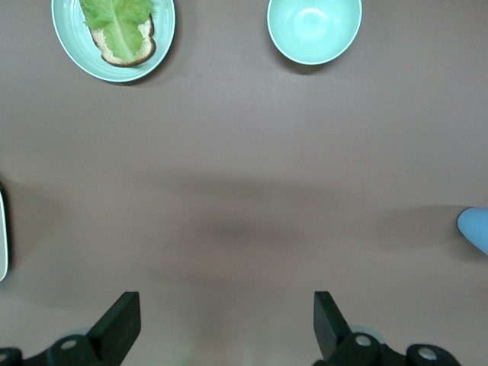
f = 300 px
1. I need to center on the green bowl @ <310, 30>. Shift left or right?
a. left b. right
b
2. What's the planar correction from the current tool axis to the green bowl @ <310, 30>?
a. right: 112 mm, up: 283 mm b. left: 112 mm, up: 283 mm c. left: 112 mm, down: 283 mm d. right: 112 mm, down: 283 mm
a
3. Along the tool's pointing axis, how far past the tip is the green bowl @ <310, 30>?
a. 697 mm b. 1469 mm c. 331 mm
c
